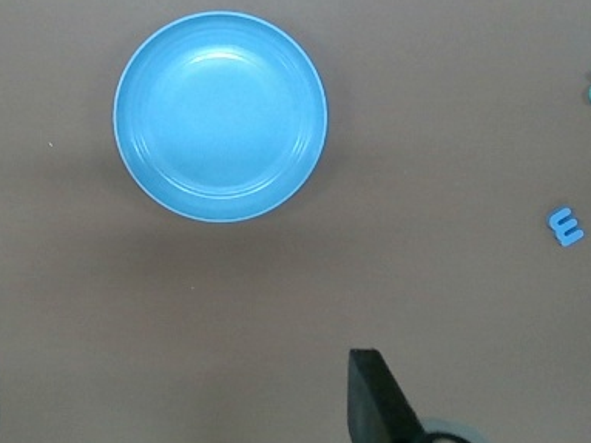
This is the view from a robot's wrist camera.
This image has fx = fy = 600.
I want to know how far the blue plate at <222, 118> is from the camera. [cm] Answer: 57
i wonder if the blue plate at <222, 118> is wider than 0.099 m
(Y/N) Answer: Y.
